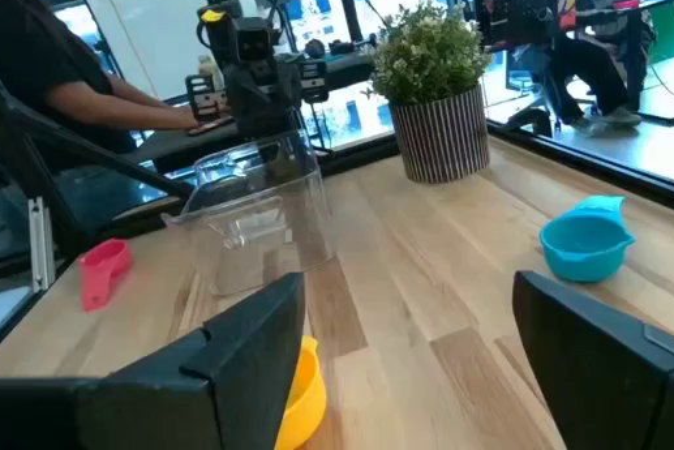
With left and right reversed by mistake, which of the yellow cup at 307,398 or the leafy green plant at 432,60 would be picked as 'the one on the left'?
the leafy green plant
Subtracting the camera distance of the yellow cup at 307,398 from that of the leafy green plant at 432,60, is the result negative or positive?
positive
Is a rightward move in the image the correct choice for getting from the leafy green plant at 432,60 to the yellow cup at 307,398?
no
